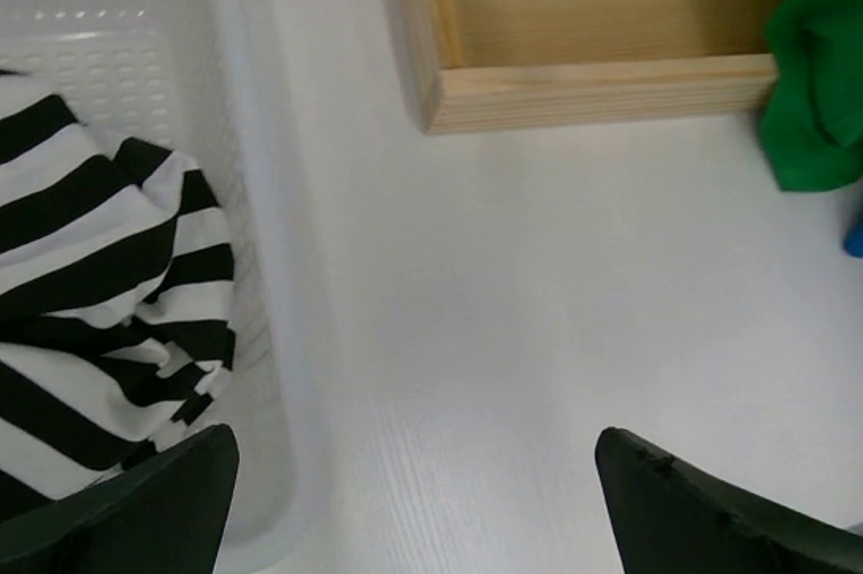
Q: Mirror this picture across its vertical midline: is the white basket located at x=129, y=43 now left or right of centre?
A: right
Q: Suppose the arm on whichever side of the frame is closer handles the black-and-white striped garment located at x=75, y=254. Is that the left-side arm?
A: yes
